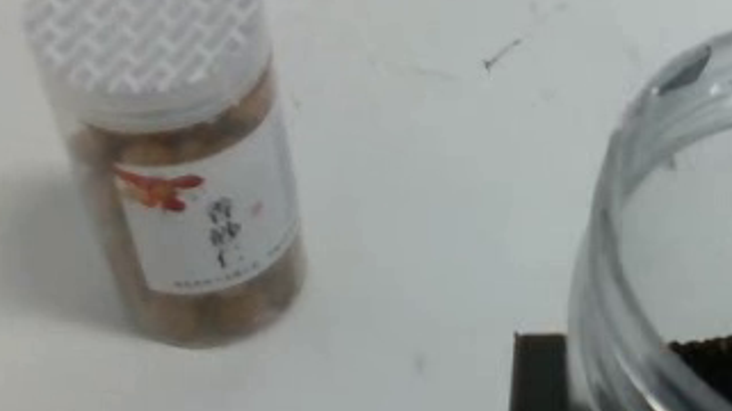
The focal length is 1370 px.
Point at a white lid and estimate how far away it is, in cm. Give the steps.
Location: (147, 26)
Endpoints: (35, 55), (263, 10)
Apparent span = √((263 - 35)² + (55 - 10)²) = 232 px
Physical span ≈ 6.1 cm
Depth = focal length × physical span / apparent span = 1370 × 6.1 / 232 = 36.0 cm
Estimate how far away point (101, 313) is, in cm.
46.1
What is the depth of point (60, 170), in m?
0.500
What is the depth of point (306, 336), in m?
0.458
